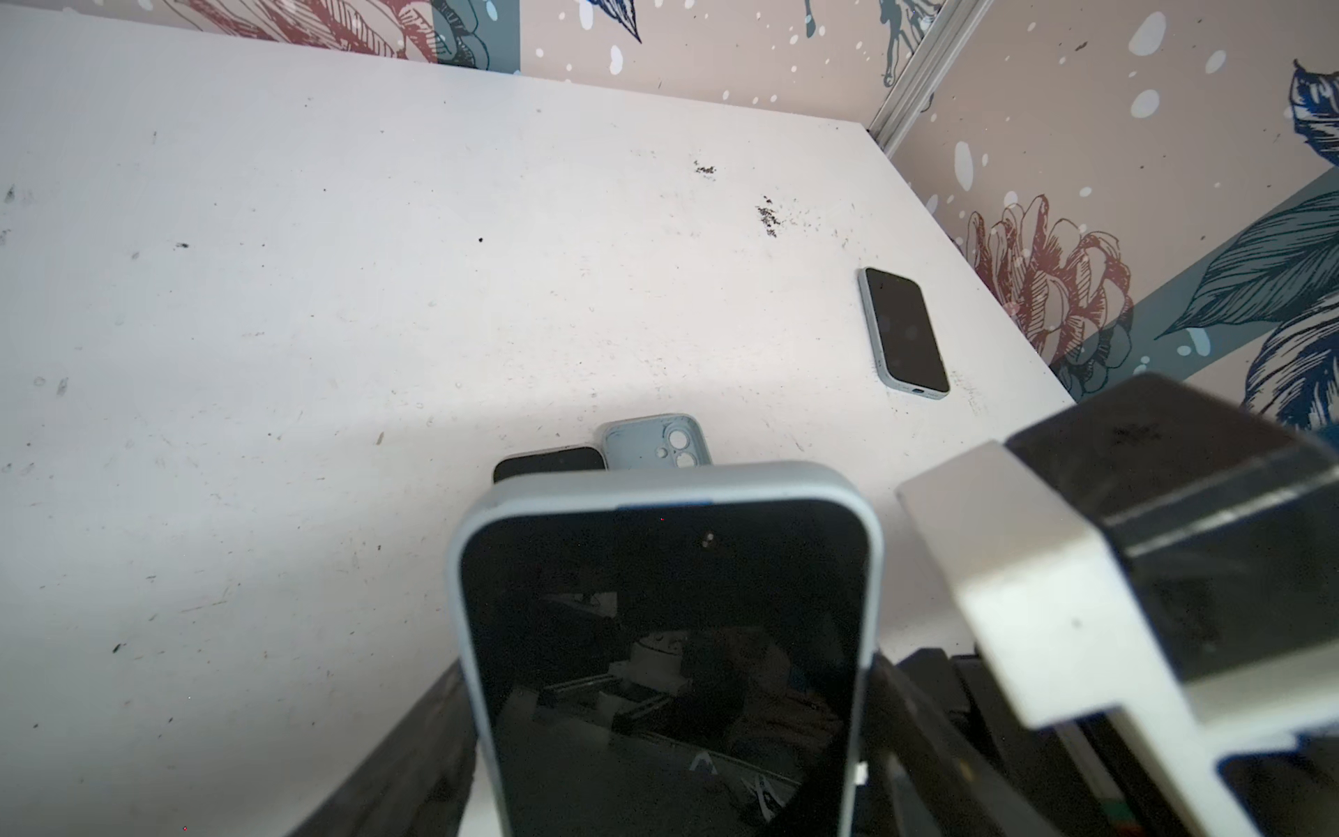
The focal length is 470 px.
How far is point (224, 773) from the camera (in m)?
0.201
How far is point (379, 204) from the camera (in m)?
0.383
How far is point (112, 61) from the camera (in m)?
0.378
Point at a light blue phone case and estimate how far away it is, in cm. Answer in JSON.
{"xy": [657, 440], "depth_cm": 34.2}
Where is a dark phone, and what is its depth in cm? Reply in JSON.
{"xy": [574, 457], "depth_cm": 30.7}
